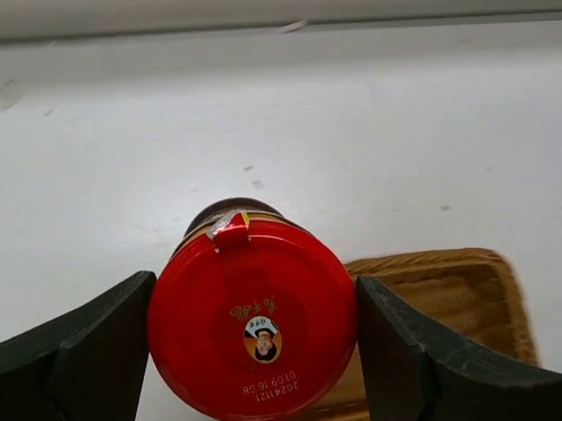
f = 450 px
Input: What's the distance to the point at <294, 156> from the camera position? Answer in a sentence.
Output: The camera sees the point at <294, 156> at a depth of 47.5 centimeters.
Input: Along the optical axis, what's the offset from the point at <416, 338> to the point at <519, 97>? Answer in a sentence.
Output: The depth gap between the point at <416, 338> and the farther point at <519, 97> is 44.2 centimeters.
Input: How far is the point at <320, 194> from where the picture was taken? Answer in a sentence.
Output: Along the camera's viewing axis, the point at <320, 194> is 47.0 centimeters out.
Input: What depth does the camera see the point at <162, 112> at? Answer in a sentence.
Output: The range from the camera to the point at <162, 112> is 46.5 centimeters.
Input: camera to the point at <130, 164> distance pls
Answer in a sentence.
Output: The point at <130, 164> is at a depth of 44.8 centimeters.
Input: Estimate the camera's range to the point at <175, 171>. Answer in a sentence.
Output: The camera is separated from the point at <175, 171> by 45.3 centimeters.
